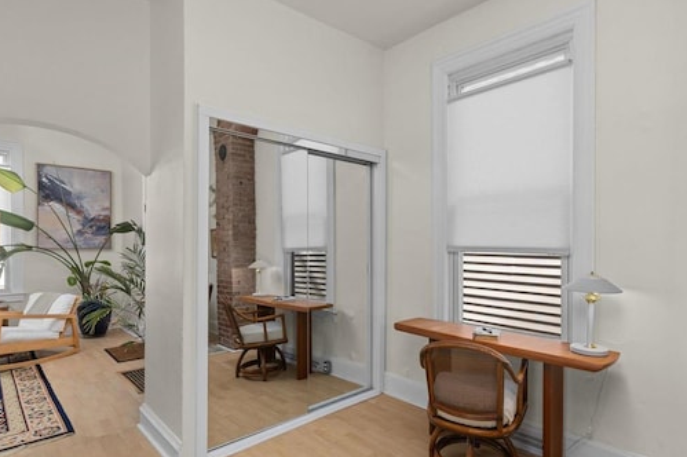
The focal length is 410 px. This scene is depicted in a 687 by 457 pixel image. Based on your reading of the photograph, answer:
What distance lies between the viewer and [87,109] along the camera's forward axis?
2.81 meters

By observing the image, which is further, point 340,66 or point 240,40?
point 340,66

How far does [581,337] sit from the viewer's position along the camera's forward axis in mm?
2432

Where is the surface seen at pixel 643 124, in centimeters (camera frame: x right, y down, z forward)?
(169, -58, 227)

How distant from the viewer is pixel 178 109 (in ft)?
8.74

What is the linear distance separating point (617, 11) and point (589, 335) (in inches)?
74.3

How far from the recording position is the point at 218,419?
107 inches

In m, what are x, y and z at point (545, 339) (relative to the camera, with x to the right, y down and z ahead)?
(1.32, 0.72, 2.60)

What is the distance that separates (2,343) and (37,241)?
6.72 ft

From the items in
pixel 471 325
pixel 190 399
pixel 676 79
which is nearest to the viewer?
pixel 676 79

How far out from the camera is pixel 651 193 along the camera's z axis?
2.22m

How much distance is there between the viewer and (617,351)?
2.30 meters

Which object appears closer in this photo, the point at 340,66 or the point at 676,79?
the point at 676,79

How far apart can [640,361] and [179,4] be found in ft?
11.4

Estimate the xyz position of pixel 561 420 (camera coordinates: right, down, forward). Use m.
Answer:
(1.31, 1.16, 2.38)

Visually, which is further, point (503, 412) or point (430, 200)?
point (430, 200)

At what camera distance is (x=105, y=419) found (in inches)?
126

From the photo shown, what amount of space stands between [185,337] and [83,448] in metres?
1.09

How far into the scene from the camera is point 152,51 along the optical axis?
306 centimetres

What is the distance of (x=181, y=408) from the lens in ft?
8.27

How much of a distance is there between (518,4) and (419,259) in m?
1.98

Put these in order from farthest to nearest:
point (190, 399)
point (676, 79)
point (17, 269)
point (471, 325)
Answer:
point (17, 269) > point (471, 325) > point (190, 399) > point (676, 79)

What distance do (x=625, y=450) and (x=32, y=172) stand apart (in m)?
7.44
